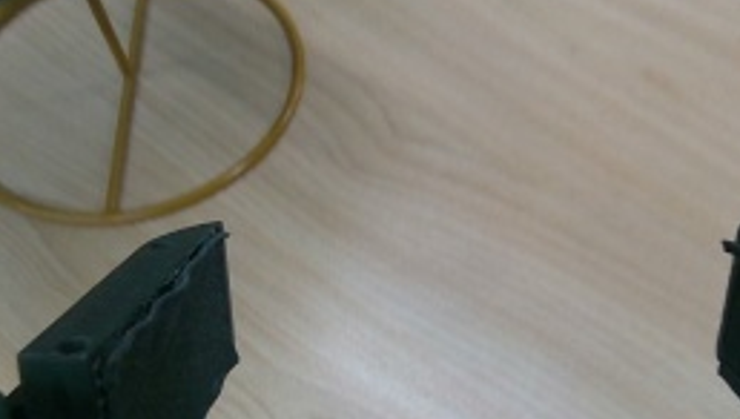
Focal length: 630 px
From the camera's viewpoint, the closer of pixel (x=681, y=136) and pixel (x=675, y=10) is pixel (x=681, y=136).
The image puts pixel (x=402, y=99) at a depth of 11.4 in.
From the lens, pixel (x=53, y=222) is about 10.2 in away.
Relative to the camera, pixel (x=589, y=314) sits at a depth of 9.3 in.
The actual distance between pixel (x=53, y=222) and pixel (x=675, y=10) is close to 12.4 in.
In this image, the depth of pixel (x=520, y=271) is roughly 9.7 in.
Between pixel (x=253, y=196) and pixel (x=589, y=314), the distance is 5.7 in.
